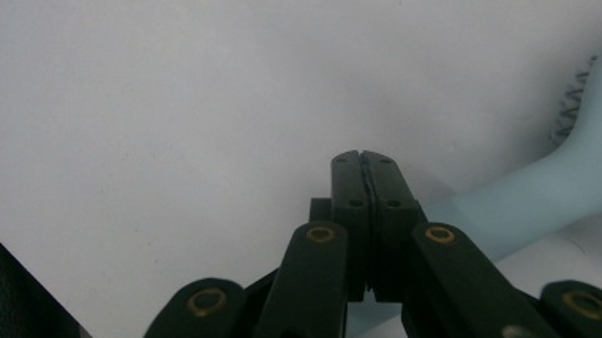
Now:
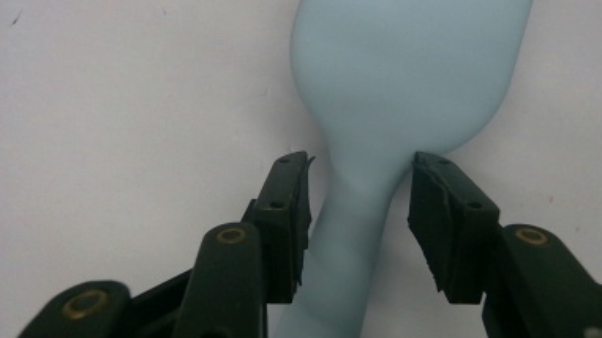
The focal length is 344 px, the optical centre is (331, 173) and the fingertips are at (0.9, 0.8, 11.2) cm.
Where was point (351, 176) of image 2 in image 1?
[595, 228]
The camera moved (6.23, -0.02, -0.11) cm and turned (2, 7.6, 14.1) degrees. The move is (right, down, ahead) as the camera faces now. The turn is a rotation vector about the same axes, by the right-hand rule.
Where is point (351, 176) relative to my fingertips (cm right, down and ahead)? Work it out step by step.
Same point in image 1: (595, 228)
Lens distortion: small
With the camera's turn undone = (595, 228) rotated by (-2, -7.6, -14.1) degrees = (536, 180)
Parallax in x = 536 - 351 = 185 px
Pixels from centre = 536 - 331 = 205 px
Depth = (focal length · move right - pixels from centre · move ahead) / parallax = (344 · 6.23 - 205 · (-0.11)) / 185 = (2143.12 - (-22.55)) / 185 = 2165.67 / 185 = 11.7 cm
Right of the camera = (x - centre x) · depth / focal length = (351 - 331) · 11.7 / 344 = 0.7 cm
Down from the camera = (y - centre y) · depth / focal length = (176 - 173) · 11.7 / 344 = 0.1 cm
From the fingertips = (right, down, depth) - fingertips = (0.7, 0.1, 11.7) - (0.9, 0.8, 11.2) = (-0.2, -0.7, 0.5) cm
Between the fingers? maybe
